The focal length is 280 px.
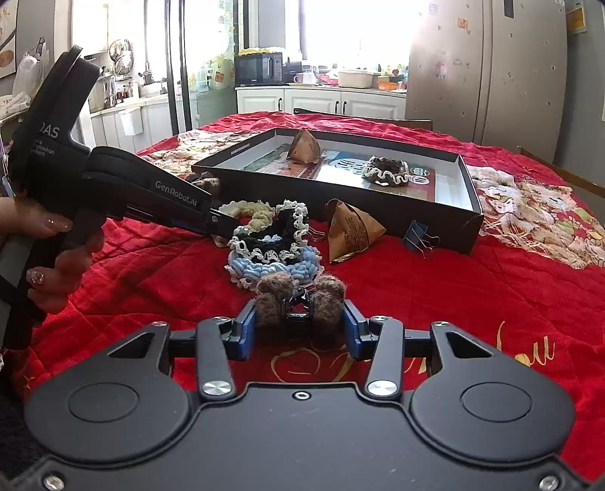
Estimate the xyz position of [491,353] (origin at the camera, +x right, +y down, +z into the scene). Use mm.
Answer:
(55, 34, 63)

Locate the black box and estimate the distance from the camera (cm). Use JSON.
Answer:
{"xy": [397, 217], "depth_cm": 24.0}

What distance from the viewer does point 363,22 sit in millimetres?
1737

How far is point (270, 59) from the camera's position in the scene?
5.898 ft

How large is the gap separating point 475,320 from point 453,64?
56.68 inches

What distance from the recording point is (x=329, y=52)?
199.9 cm

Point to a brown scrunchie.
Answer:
(390, 170)

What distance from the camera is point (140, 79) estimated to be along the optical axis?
113.69 inches

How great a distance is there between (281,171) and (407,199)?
0.649ft

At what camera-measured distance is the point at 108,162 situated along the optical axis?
0.389 feet

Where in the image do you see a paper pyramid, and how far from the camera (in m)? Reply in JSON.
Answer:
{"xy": [304, 147], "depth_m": 0.386}

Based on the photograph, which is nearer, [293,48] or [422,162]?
[422,162]

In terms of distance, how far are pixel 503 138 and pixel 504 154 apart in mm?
865

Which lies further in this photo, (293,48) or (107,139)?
(107,139)

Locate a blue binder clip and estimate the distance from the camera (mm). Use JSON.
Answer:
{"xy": [418, 236], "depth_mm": 229}

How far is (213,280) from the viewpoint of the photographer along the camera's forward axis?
201 mm

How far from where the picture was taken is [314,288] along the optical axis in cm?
13.4

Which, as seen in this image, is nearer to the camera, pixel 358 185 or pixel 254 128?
pixel 358 185

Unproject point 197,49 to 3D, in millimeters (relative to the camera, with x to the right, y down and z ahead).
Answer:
(-798, -1458, 1710)

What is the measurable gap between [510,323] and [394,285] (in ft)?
0.319

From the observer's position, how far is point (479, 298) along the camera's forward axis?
0.588ft
